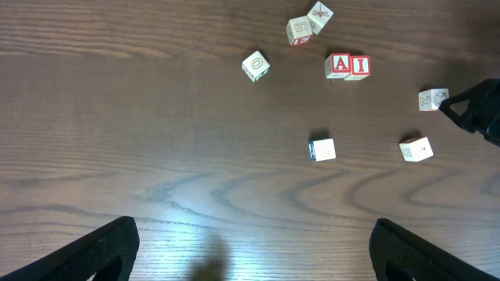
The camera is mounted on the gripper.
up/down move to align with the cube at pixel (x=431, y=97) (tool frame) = 4.0 cm down
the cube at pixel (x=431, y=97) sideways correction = 28.4 cm to the right
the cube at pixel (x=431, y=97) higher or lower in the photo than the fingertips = higher
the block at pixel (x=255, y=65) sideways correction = 0.6 cm to the right
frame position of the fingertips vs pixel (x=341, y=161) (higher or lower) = lower
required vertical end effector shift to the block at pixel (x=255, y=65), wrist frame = 0.6 cm up
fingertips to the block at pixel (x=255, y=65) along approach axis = 31.6 cm
